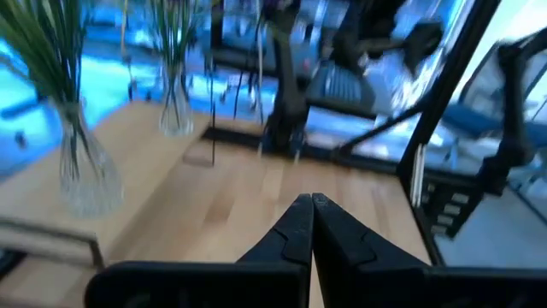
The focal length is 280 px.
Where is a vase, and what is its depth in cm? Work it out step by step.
Position in the image: (91, 191)
Opposite edges: (74, 104), (97, 217)
Apparent span = √((97 - 74)² + (217 - 104)²) = 115 px
True span ≈ 13.9 cm
Distance = focal length × true span / apparent span = 280 × 13.9 / 115 = 33.8 cm
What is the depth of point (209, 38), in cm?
110.1
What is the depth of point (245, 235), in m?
0.535
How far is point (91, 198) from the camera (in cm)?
34.3
